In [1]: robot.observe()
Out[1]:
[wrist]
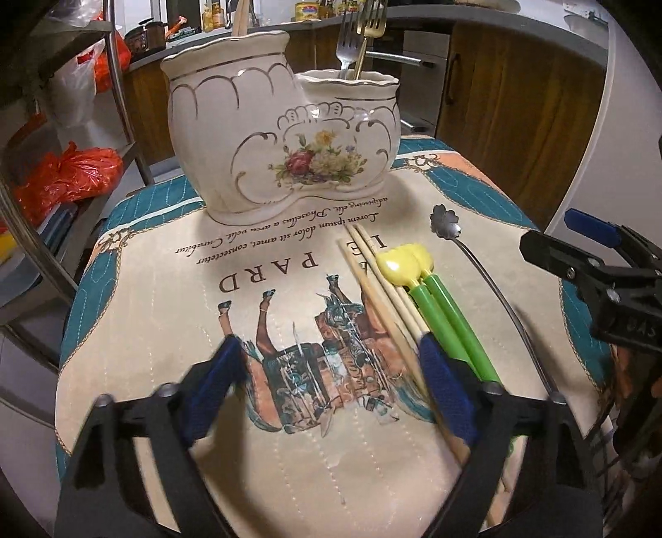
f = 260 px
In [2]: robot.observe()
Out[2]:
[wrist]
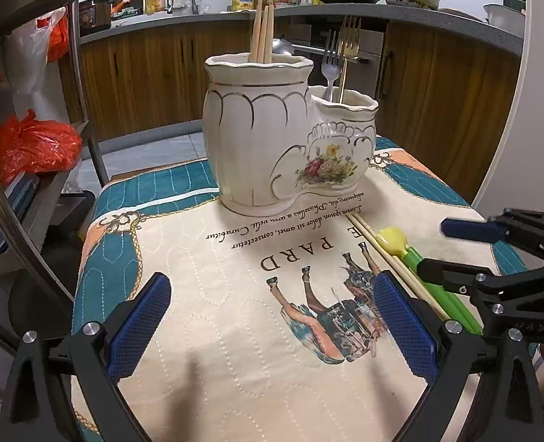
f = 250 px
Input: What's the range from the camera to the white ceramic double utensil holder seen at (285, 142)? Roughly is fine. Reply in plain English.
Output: The distance between the lens and the white ceramic double utensil holder seen at (285, 142) is 176 mm.
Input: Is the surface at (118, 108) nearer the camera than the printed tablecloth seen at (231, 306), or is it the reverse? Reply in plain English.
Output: In the comparison between the surface at (118, 108) and the printed tablecloth seen at (231, 306), the closer to the camera is the printed tablecloth seen at (231, 306).
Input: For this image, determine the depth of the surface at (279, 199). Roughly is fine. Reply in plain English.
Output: The distance from the camera to the surface at (279, 199) is 221 mm.
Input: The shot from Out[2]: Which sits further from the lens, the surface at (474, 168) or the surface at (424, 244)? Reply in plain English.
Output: Comparing the surface at (424, 244) with the surface at (474, 168), the object at greater depth is the surface at (474, 168).
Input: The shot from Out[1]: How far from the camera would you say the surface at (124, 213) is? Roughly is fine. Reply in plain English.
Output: Measured from the camera, the surface at (124, 213) is 196 mm away.
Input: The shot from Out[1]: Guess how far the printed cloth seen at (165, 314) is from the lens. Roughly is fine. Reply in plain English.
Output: The printed cloth seen at (165, 314) sits 131 mm from the camera.
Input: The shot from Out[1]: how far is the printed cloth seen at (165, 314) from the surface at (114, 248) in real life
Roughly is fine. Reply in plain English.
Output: The distance separating the surface at (114, 248) and the printed cloth seen at (165, 314) is roughly 110 mm.
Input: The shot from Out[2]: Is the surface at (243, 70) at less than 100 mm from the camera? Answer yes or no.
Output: no
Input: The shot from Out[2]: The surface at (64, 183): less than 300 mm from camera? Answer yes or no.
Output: no
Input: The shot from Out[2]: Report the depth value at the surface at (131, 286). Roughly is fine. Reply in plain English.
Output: The camera sees the surface at (131, 286) at a depth of 163 mm.
